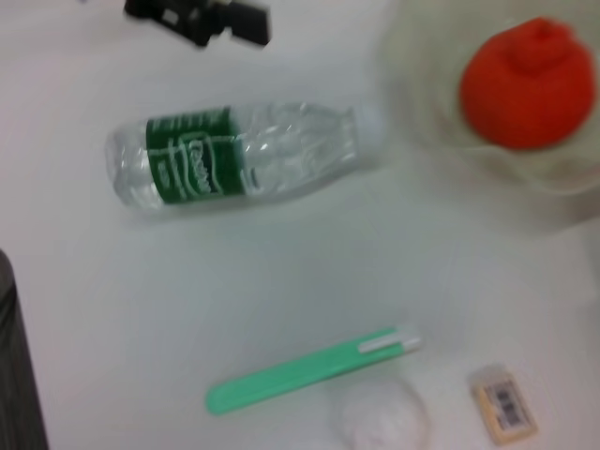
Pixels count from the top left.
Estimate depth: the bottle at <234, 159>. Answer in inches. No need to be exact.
approximately 14in
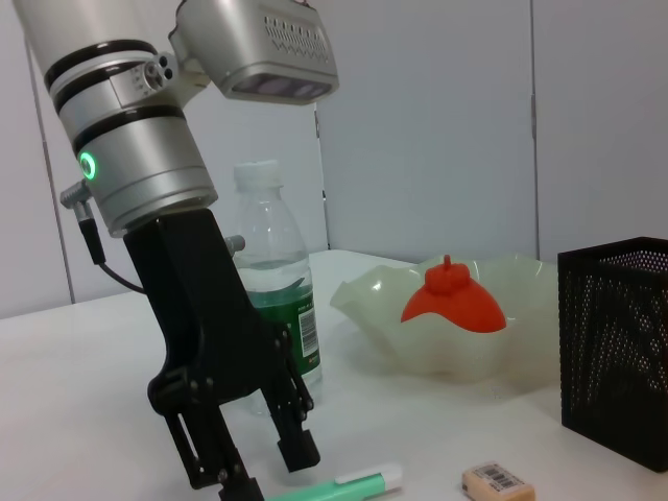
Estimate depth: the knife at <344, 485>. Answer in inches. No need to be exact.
approximately 13in
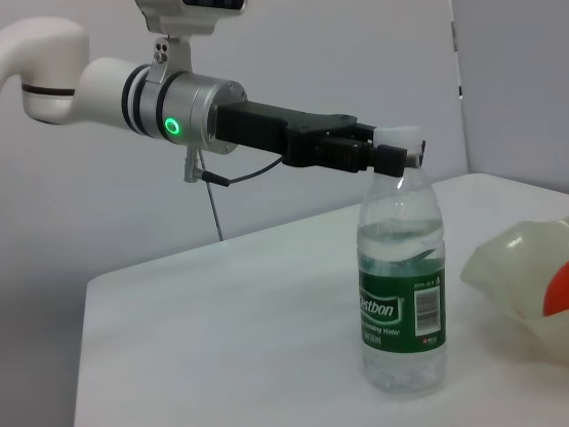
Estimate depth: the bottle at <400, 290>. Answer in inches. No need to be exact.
approximately 15in
